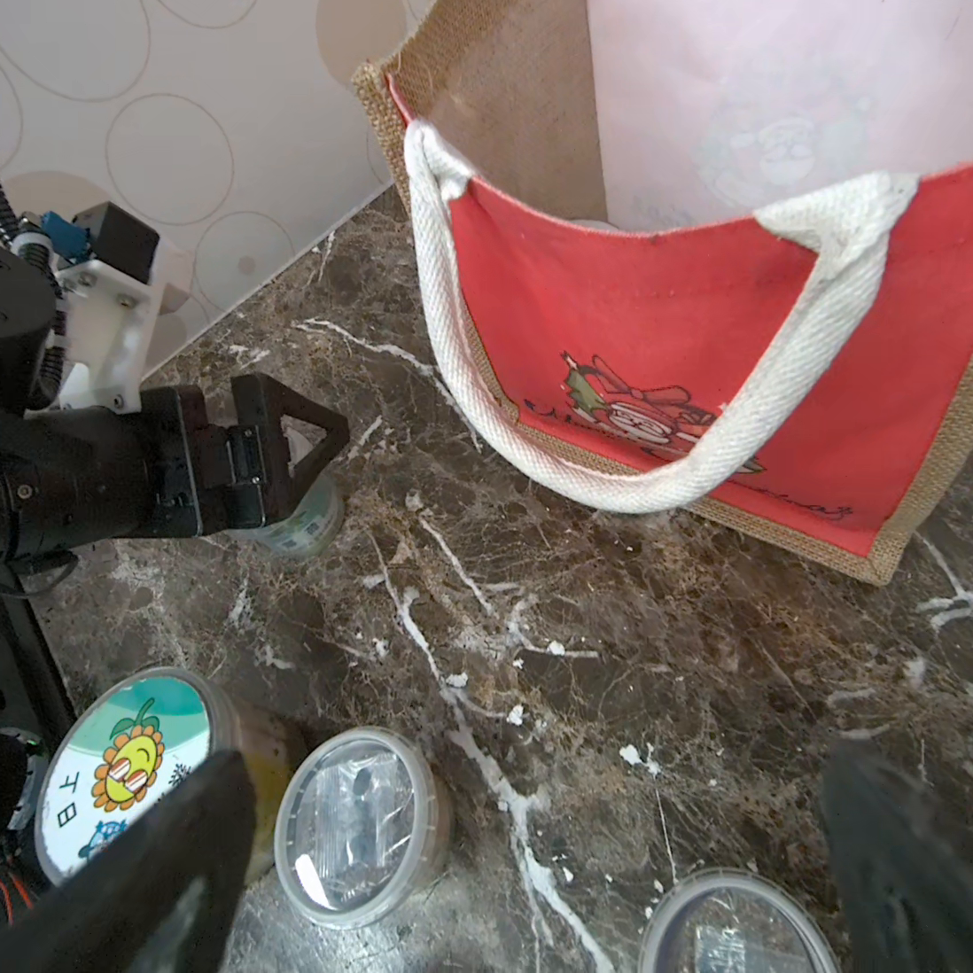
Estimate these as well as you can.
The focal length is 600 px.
In the camera picture, the jaws need to travel toward the canvas bag at (748, 351) by going up.
Right now, the sunflower-sticker jar at (132, 766) is 256 mm from the gripper tips.
From the viewpoint of this photo, the canvas bag at (748, 351) is 196 mm away.
